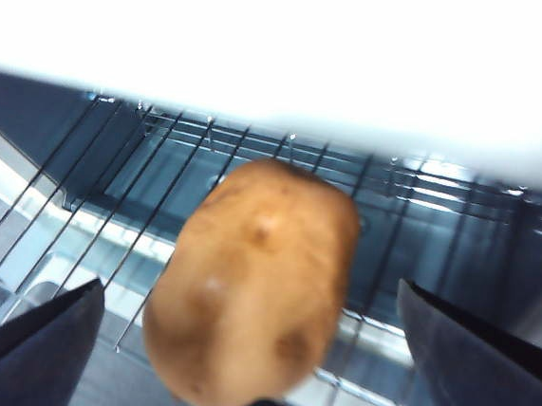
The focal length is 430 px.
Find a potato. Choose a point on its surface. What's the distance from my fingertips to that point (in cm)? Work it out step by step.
Where the fingertips would meet: pixel (258, 289), depth ~ 13.4 cm
Potato: pixel (252, 285), depth ~ 11.7 cm
Ahead = object depth - fingertip depth = 11.7 - 13.4 = -1.7 cm
Right of the fingertips ~ -0.2 cm
Down from the fingertips ~ -0.5 cm
Distance = sqrt(ahead**2 + right**2 + down**2) = sqrt((-1.7)**2 + (-0.2)**2 + (-0.5)**2) = 1.8 cm
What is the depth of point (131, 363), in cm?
26.4
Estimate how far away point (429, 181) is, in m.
0.28
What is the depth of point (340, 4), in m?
0.06
